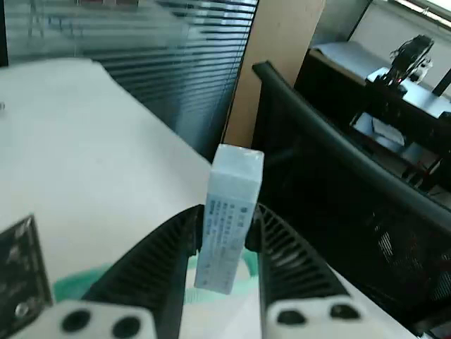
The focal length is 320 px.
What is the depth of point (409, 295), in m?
0.49
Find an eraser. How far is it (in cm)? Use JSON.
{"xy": [229, 201], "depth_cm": 11.9}
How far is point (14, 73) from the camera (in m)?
0.59
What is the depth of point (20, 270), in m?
0.34
